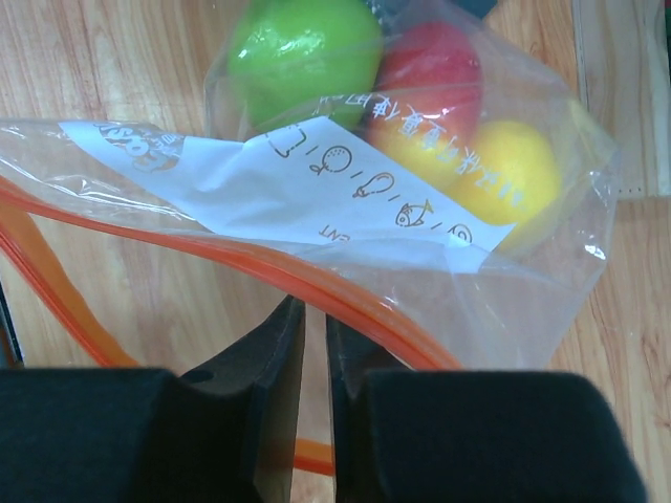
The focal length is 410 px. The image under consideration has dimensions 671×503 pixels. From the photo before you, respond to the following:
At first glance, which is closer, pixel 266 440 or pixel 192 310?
pixel 266 440

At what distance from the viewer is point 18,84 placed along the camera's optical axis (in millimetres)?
207

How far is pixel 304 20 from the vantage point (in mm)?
174

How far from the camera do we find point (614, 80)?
27.9cm

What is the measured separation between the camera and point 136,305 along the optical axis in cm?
22.5

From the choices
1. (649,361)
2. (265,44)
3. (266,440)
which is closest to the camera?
(266,440)

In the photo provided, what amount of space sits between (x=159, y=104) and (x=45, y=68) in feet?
0.19

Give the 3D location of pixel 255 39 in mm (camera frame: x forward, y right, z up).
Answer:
(174, -33, 90)

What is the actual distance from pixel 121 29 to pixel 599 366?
0.40 m

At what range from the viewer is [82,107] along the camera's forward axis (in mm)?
215

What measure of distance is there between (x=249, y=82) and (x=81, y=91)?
4.08 inches

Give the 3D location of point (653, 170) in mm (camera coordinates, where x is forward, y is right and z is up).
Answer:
(262, 209, 51)

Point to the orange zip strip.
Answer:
[211,250]

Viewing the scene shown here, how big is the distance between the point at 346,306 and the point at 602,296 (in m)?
0.28

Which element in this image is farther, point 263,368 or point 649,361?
point 649,361

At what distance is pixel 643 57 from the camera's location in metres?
0.26

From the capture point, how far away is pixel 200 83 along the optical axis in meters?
0.23

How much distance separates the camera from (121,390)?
0.106ft

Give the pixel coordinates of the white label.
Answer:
[304,178]
